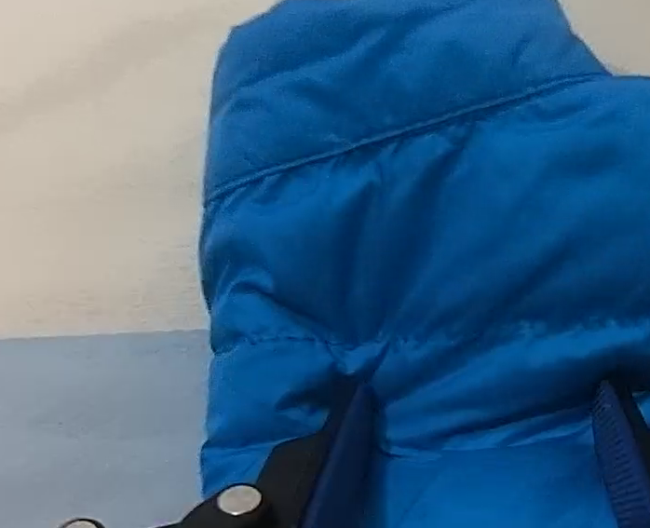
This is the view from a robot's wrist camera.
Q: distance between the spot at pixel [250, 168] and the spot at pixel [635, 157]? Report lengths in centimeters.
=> My estimate is 7.8 centimeters.
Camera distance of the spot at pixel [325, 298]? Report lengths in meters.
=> It's roughly 0.115 meters from the lens.
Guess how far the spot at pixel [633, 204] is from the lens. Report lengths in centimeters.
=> Around 9.9 centimeters.
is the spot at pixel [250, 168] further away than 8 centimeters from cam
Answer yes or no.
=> Yes.
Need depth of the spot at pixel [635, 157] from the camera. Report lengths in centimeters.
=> I'd estimate 10.0 centimeters.
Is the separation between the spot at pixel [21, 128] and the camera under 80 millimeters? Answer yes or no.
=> No.
